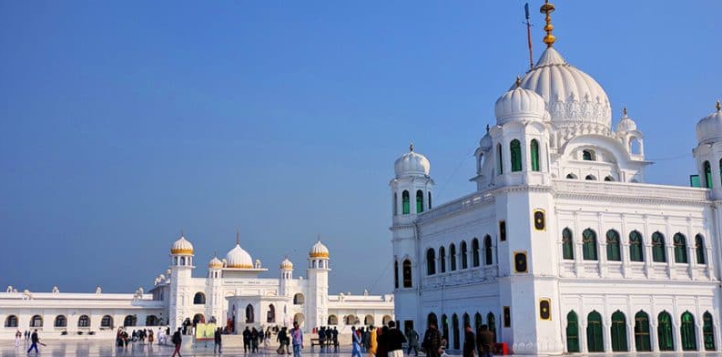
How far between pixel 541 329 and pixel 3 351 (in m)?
26.3

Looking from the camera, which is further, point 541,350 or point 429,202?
point 429,202

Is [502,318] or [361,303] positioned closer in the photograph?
[502,318]

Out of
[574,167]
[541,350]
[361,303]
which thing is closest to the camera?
[541,350]

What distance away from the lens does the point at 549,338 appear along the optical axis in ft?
100

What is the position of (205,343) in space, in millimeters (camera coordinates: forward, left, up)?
(43199, 8857, -9404)

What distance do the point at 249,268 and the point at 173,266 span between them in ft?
28.2

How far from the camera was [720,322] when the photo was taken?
34063 mm

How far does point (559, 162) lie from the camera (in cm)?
3677

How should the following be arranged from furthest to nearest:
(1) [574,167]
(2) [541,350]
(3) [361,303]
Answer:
(3) [361,303], (1) [574,167], (2) [541,350]

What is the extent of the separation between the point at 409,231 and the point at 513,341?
39.4 ft

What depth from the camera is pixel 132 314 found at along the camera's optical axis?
74.0 meters

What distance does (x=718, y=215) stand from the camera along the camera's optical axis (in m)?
35.1

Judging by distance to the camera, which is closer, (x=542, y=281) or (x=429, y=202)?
(x=542, y=281)

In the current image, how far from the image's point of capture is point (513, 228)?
31.4 m

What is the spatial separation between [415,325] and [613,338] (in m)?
11.1

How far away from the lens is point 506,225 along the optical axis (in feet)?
103

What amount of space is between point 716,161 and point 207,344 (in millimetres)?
28905

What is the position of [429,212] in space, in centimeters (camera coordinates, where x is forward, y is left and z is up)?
(3956, -356, -178)

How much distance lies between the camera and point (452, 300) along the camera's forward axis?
3666 centimetres

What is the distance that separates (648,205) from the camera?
112ft

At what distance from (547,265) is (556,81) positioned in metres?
11.9

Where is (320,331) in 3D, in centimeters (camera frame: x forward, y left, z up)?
(4036, 213, -816)
